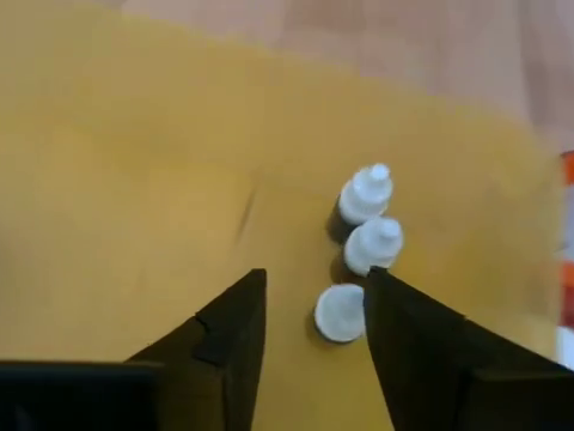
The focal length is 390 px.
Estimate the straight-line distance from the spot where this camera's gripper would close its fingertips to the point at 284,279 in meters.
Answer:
0.055

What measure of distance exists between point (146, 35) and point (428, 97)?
0.160 meters

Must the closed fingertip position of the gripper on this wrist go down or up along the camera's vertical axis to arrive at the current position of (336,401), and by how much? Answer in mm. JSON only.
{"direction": "down", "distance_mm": 50}

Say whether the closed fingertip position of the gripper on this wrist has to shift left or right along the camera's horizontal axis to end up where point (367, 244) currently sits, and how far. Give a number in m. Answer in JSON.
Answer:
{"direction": "right", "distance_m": 0.024}

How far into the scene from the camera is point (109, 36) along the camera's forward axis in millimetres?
210

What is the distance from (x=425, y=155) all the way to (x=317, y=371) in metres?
0.118

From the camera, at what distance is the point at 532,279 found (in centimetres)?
17.7

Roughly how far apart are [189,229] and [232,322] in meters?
0.103

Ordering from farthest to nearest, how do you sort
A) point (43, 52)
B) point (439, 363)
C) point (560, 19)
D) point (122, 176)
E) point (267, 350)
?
point (560, 19)
point (43, 52)
point (122, 176)
point (267, 350)
point (439, 363)

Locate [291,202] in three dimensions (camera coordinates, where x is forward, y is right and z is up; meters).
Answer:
(0.179, 0.002, 0.006)

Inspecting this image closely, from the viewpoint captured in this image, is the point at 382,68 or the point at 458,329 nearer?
the point at 458,329

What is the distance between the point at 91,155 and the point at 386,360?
0.534 ft

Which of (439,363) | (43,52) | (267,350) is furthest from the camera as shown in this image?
(43,52)

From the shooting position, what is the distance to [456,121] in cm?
21.0

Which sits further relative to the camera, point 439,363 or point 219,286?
point 219,286

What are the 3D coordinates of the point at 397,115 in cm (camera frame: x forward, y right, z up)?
(20.7, 5.8, 5.3)

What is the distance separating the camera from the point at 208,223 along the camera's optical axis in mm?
170

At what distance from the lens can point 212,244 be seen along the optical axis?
166 millimetres

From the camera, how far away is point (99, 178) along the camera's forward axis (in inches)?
6.83

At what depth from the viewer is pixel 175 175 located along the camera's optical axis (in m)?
0.178

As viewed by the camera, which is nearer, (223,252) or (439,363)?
(439,363)

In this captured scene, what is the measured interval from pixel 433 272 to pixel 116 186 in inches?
5.80

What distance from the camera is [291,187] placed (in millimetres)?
182

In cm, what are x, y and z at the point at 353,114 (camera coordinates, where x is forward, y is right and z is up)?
(20.4, 3.4, 5.3)

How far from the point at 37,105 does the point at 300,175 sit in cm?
13.6

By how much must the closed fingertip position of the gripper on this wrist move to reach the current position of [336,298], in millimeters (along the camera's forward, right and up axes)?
(36, 14, -11)

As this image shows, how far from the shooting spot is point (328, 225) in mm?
176
